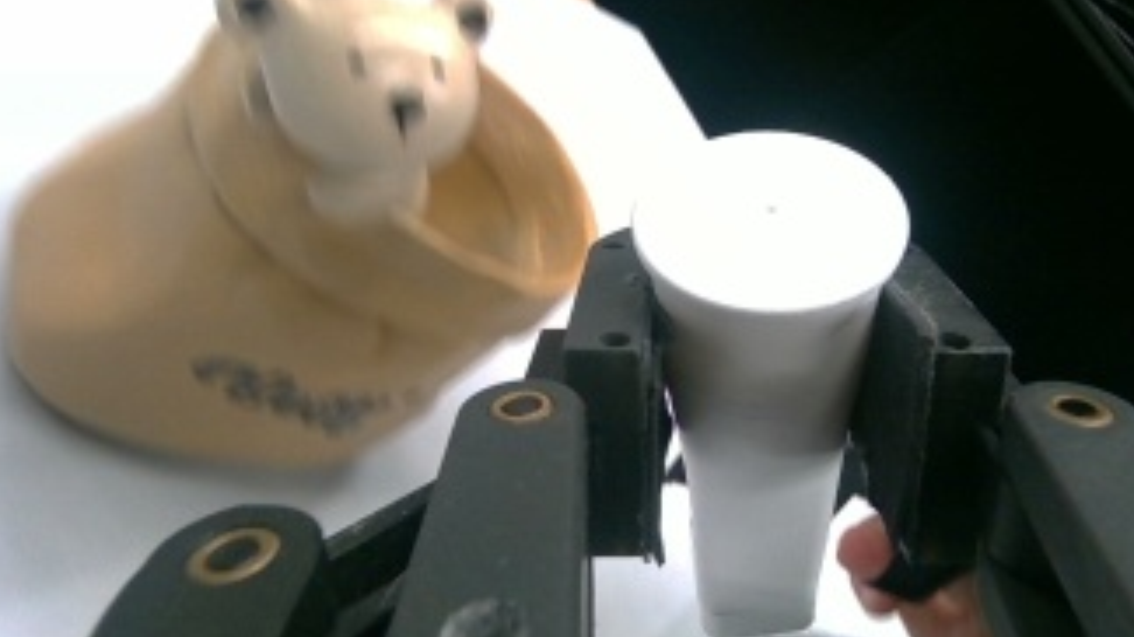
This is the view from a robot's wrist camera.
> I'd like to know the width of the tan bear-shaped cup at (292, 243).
0.068 metres
